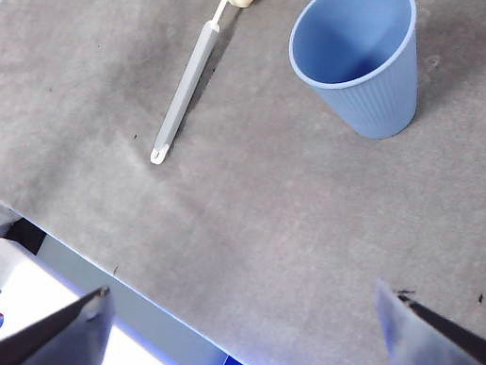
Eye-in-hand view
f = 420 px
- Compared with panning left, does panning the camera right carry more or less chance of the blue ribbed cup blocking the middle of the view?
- more
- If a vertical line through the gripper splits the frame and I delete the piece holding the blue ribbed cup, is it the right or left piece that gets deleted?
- right
